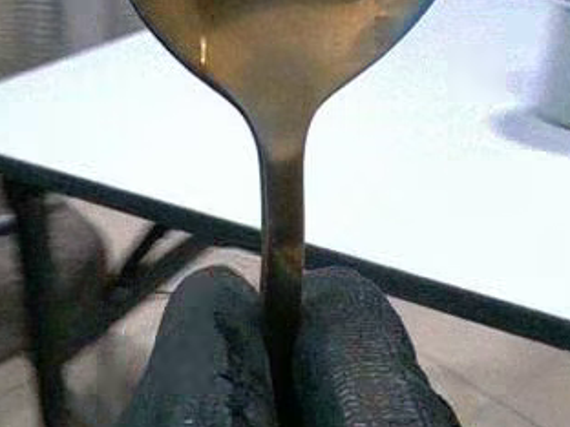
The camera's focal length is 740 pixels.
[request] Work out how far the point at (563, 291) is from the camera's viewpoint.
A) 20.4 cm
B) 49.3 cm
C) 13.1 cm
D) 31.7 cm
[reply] D
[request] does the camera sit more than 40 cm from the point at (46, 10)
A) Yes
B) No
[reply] A
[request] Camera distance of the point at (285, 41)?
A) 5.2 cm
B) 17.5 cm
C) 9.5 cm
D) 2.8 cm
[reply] C
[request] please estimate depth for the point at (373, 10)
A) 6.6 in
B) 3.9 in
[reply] B
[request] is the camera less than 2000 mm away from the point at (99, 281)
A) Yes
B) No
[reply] A
